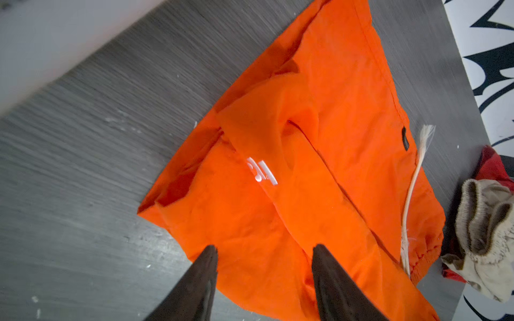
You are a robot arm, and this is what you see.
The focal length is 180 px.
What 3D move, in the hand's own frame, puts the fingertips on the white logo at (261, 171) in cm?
Travel 0.1 centimeters to the right, 0.5 centimeters up and 7.3 centimeters forward.

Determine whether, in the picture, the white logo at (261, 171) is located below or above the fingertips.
The white logo at (261, 171) appears above the fingertips in the picture.

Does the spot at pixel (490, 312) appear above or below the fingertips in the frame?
The spot at pixel (490, 312) appears below the fingertips in the frame.

